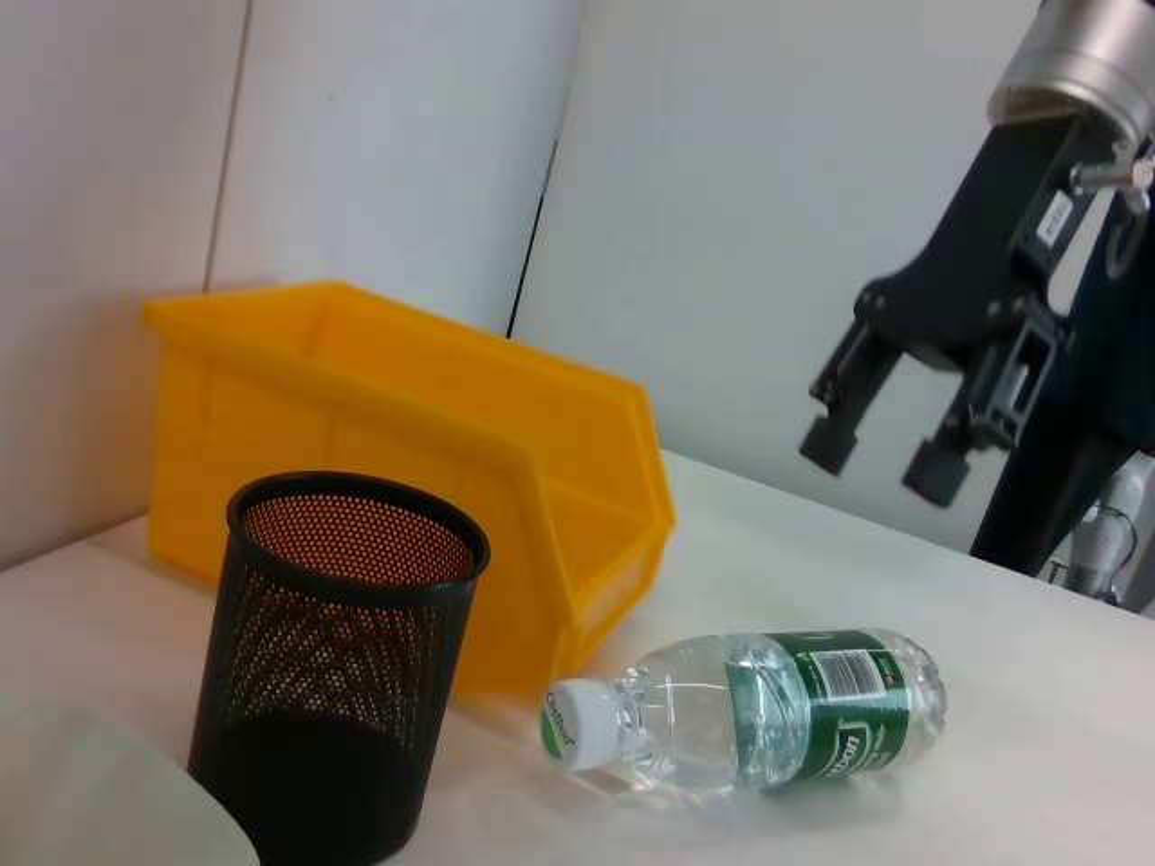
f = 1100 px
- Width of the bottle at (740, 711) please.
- Approx. 5.6 cm.
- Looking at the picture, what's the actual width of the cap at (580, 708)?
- Approx. 2.9 cm.
